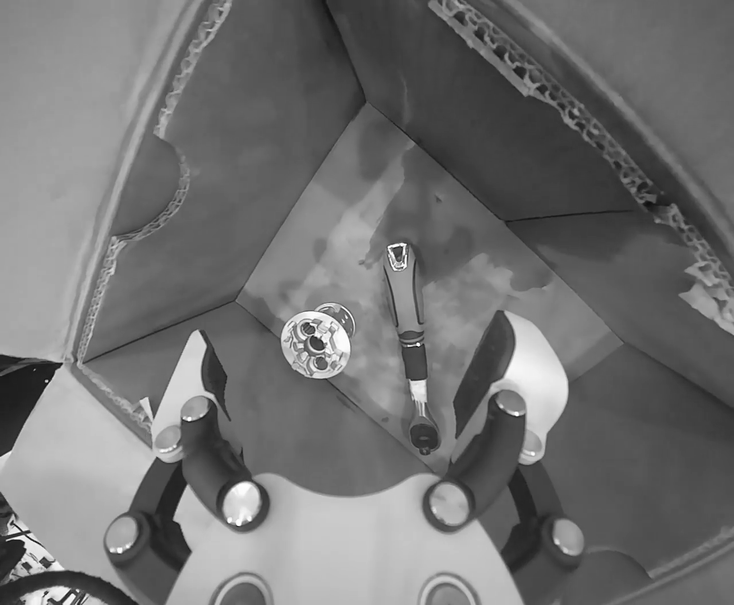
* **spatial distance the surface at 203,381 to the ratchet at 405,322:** 16.6 cm.
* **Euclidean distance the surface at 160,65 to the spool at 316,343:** 17.8 cm.
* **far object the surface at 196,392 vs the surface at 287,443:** The surface at 287,443.
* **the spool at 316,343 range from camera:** 21.7 cm.
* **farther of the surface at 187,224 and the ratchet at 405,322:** The ratchet at 405,322.
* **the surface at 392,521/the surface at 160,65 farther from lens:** The surface at 160,65.
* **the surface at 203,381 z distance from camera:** 9.0 cm.
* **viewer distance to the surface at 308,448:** 21.5 cm.
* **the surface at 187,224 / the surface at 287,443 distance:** 16.5 cm.
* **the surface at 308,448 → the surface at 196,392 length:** 15.6 cm.
